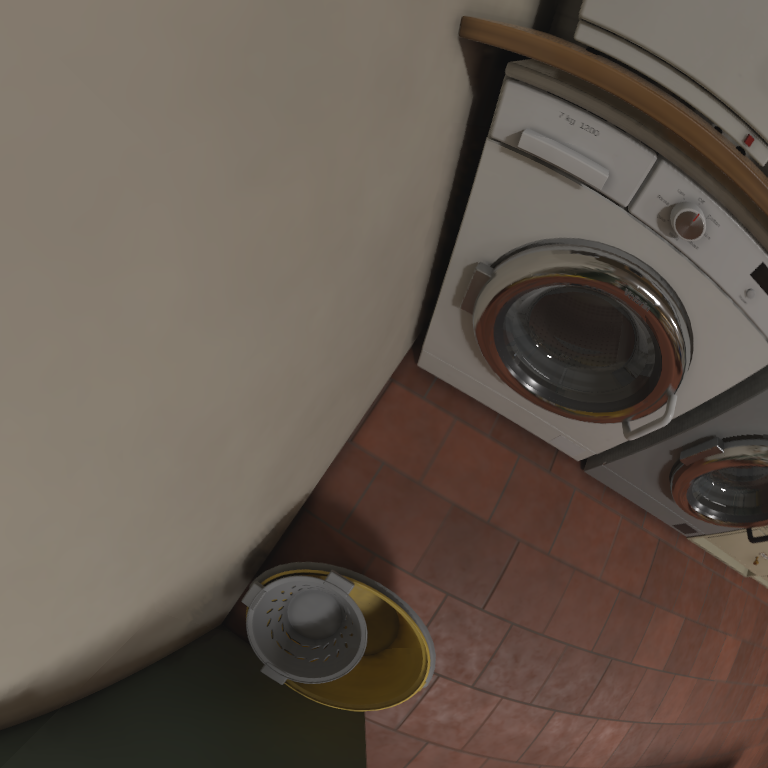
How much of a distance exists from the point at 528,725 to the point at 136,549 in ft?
3.780

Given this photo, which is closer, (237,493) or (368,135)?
(368,135)

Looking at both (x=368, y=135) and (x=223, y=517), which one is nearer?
(x=368, y=135)

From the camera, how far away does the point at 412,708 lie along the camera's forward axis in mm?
611

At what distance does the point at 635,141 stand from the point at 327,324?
1.506 feet

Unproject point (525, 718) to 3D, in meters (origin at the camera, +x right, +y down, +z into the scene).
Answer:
(0.423, 0.999, 0.582)

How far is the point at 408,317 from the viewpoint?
0.799m

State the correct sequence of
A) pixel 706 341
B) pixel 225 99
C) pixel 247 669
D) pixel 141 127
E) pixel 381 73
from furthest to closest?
pixel 247 669 > pixel 706 341 > pixel 381 73 > pixel 225 99 > pixel 141 127

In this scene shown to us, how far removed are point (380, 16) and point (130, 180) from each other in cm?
21.5

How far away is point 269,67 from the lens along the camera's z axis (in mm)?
120

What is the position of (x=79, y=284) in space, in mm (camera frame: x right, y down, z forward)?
(-142, -46, 107)

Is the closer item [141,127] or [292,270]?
[141,127]

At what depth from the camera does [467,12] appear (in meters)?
0.201

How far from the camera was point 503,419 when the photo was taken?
97.8cm

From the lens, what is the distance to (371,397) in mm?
917

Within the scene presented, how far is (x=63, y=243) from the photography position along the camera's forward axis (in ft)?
0.290

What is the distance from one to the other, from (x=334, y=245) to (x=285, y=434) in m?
0.278

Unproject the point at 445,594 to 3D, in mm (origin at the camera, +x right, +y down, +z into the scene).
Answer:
(163, 557, 762)

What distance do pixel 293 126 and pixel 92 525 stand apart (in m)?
0.318

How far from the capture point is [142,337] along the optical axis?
0.532ft

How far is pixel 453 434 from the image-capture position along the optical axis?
94.9 cm

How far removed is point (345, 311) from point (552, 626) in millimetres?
1010

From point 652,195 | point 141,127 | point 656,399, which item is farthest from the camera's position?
point 656,399
